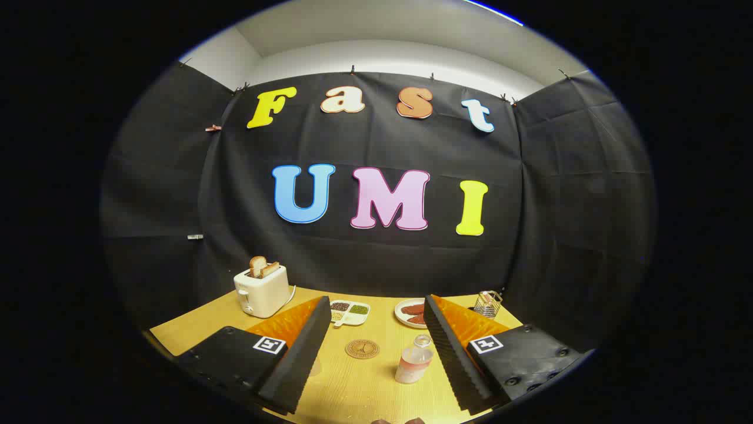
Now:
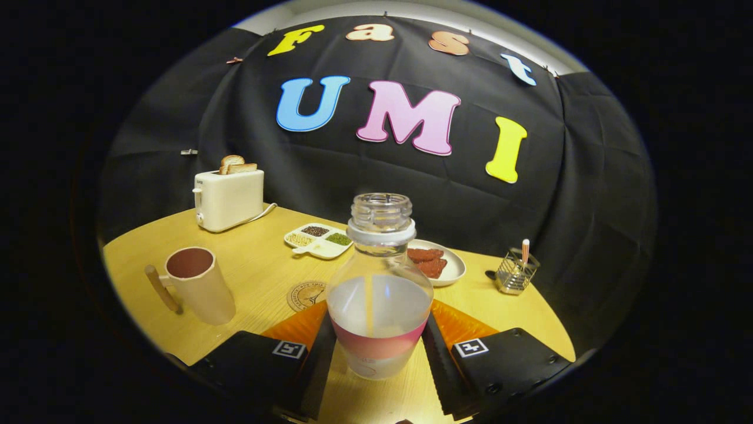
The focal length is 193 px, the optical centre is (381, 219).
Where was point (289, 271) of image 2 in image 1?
[337, 337]
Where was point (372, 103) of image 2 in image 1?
[358, 193]
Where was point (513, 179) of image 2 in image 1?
[480, 231]
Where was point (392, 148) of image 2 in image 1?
[381, 231]
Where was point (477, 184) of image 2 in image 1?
[451, 244]
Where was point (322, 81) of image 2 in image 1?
[310, 170]
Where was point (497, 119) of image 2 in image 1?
[462, 183]
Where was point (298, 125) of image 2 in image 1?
[298, 217]
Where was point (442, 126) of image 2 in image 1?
[417, 205]
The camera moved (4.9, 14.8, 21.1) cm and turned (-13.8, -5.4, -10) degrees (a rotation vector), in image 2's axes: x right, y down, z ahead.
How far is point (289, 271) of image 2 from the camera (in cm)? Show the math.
Match in image 1: (337, 337)
Lens distortion: too large to triangulate
Estimated depth ≈ 32.3 cm
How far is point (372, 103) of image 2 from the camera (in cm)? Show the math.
Match in image 1: (358, 193)
Lens distortion: too large to triangulate
Estimated depth ≈ 60.0 cm
